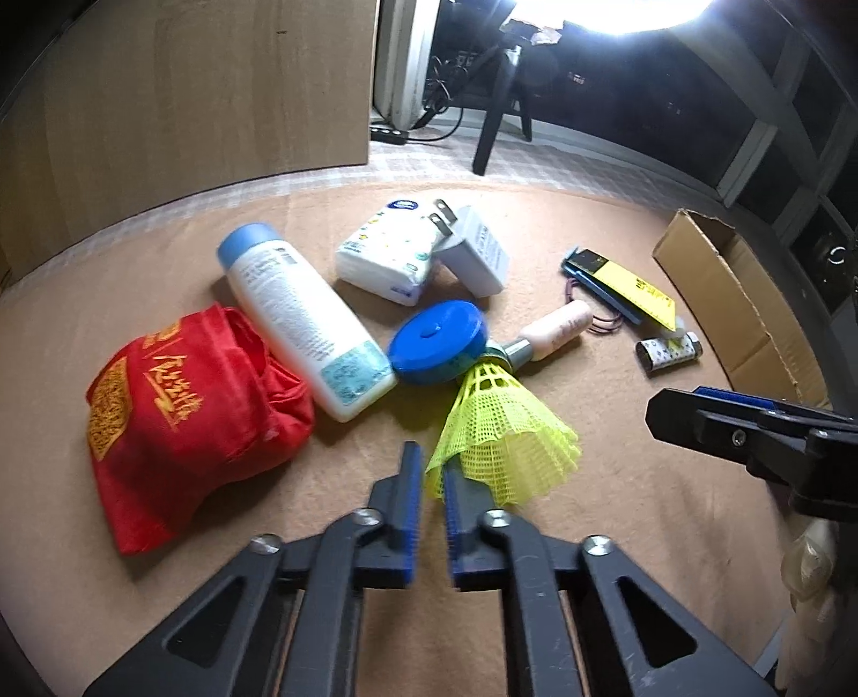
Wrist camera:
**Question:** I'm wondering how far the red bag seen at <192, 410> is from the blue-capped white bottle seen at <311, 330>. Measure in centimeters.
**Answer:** 6.8 centimeters.

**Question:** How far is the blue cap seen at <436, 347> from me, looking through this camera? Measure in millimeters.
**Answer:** 153 millimeters.

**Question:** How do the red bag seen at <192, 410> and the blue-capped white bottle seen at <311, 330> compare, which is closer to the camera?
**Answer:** The red bag.

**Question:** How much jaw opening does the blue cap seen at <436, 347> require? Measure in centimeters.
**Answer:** 4.8 centimeters.

